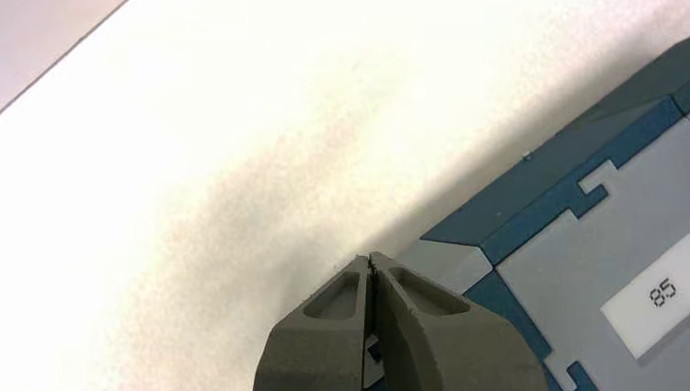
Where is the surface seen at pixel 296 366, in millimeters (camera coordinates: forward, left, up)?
(71, 9, -31)

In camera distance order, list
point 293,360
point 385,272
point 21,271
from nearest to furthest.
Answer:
1. point 293,360
2. point 385,272
3. point 21,271

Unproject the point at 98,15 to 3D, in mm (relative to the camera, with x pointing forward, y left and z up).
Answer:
(214, 133, 97)

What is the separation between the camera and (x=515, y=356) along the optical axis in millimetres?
72

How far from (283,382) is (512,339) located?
0.044 meters

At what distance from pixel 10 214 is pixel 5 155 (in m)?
0.031

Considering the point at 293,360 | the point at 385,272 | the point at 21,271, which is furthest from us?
the point at 21,271

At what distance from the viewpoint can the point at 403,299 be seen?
0.096 metres

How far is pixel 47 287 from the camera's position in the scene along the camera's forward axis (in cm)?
20.2

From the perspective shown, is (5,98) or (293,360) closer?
(293,360)

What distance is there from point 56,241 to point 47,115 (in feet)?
0.219

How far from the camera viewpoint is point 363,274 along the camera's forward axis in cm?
11.6

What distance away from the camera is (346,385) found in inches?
2.70

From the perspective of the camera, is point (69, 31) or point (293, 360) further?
point (69, 31)

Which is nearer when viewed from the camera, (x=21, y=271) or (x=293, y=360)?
(x=293, y=360)

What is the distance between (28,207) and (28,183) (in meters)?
0.013

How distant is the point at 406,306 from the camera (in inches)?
3.64

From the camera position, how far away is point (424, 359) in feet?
0.252

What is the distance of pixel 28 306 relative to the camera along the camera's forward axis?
0.201 meters

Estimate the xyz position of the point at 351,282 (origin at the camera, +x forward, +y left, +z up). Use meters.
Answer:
(0.111, -0.002, -0.024)

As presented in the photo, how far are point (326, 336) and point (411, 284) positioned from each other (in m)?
0.037

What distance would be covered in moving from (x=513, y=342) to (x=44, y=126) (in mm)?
241

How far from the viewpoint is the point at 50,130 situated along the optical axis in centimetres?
20.8
